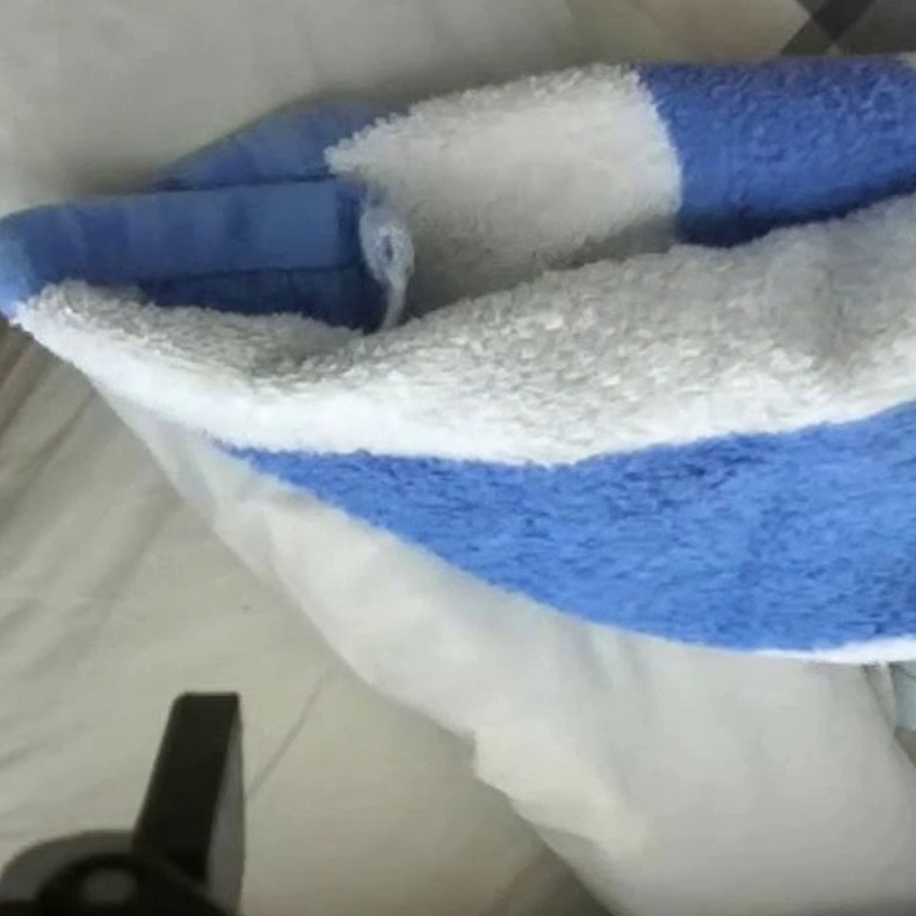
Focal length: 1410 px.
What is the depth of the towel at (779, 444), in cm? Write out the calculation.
Actual size ≈ 13.9 cm
Endpoints: (779, 60), (779, 652)
Size in the image = 652 - 60 = 592 px
Depth = focal length · actual size / size in the image = 1410 · 13.9 / 592 = 33.1 cm
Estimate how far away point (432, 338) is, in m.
0.288
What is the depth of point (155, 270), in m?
0.297
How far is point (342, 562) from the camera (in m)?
0.349
